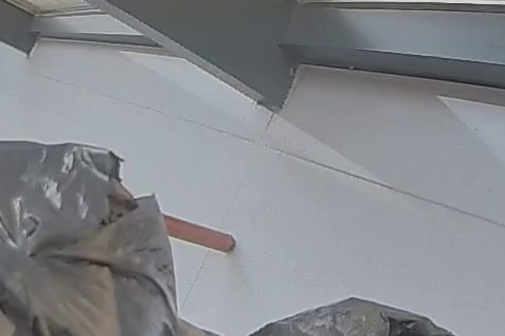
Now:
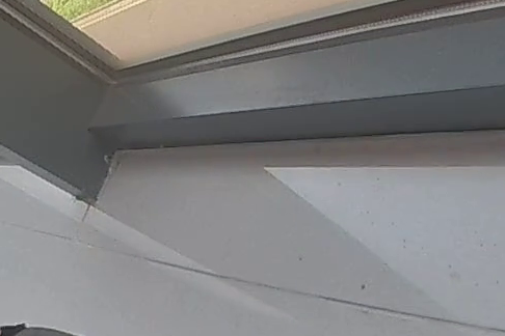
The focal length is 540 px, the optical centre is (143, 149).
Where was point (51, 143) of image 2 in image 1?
[240, 57]
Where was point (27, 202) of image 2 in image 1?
[190, 98]
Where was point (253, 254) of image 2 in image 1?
[436, 179]
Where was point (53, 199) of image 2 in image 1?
[226, 101]
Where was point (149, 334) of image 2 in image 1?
[337, 235]
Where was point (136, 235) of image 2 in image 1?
[321, 146]
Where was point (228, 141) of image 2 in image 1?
[413, 74]
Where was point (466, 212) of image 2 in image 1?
out of view
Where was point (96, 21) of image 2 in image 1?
out of view
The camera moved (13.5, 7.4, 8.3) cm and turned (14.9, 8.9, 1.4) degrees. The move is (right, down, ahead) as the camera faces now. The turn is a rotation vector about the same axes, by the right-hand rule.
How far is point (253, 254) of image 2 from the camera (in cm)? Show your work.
Same point in image 1: (436, 179)
Lens distortion: too large to triangulate
Depth by eye ≈ 46.7 cm
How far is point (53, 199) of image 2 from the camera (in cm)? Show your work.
Same point in image 1: (226, 101)
Lens distortion: small
Corrected for the turn = (226, 101) rotated by (-14.9, -8.9, -1.4) degrees = (142, 241)
Disparity in x = 142 - 53 = 89 px
Pixels from centre = 142 - 143 = -1 px
Depth = (focal length * move right - pixels from centre * move ahead) / disparity = (540 * 13.5 - (-1) * 8.3) / 89 = (7290 - (-8.3)) / 89 = 7298.3 / 89 = 82.0 cm
